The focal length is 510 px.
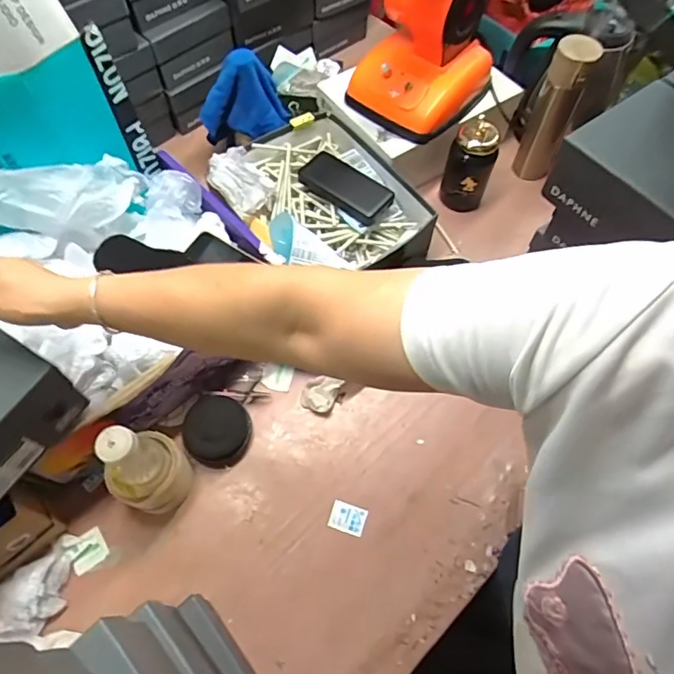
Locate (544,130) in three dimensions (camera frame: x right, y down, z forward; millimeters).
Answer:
(357, -355, 873)

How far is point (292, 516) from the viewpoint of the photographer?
67.0 centimetres

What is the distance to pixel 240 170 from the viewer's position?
0.799m

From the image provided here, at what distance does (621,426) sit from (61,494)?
68.6 centimetres

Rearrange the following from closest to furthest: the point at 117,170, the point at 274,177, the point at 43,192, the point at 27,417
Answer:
the point at 27,417
the point at 43,192
the point at 117,170
the point at 274,177

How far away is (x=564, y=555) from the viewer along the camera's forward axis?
280 millimetres

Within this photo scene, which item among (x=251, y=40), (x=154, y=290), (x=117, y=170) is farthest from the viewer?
(x=251, y=40)

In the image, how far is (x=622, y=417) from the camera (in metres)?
0.230

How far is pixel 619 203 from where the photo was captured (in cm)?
59.5

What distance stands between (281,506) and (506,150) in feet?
2.581

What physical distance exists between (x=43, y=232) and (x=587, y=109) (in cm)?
90.8

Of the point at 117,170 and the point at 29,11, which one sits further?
the point at 117,170

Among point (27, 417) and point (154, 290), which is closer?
point (154, 290)

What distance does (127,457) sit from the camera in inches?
21.36

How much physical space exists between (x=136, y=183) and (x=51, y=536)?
48.3 cm

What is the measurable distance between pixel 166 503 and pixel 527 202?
0.755 m

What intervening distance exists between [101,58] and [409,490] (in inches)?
26.40

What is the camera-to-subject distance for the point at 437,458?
2.295 feet

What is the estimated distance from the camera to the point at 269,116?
86.2 cm

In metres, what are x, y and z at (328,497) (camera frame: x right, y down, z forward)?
(-0.012, 0.215, 0.682)

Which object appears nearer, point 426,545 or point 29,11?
point 29,11

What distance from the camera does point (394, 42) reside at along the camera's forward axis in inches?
33.26

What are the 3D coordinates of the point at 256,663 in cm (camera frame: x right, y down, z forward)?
(-9.4, 38.2, 59.6)
